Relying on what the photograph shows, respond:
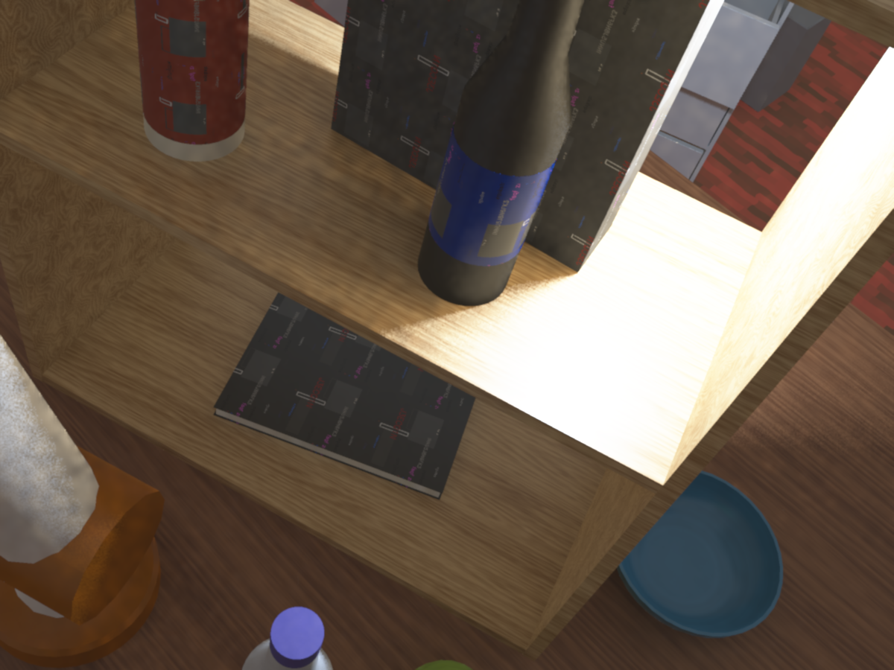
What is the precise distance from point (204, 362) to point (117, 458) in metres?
0.118

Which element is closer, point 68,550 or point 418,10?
point 418,10

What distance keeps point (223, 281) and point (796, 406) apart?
2.023ft

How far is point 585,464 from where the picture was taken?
2.955ft

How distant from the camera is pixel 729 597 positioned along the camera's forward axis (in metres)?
0.852

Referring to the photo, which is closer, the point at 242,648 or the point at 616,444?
the point at 616,444

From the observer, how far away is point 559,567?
0.833 metres

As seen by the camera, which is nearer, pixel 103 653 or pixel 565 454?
pixel 103 653

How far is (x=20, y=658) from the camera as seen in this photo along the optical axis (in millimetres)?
705

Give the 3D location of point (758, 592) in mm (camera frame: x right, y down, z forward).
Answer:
(279, 231, 844)

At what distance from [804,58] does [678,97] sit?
4.003 feet

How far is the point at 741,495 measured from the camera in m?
0.876

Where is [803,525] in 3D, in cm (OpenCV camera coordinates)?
(34.9, 18.6, 92.3)

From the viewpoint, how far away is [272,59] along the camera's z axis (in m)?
0.695

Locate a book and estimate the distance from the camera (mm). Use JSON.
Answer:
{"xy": [346, 400], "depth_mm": 873}

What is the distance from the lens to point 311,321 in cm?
91.8

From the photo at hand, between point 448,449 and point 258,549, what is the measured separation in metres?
0.189

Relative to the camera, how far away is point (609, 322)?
0.610m
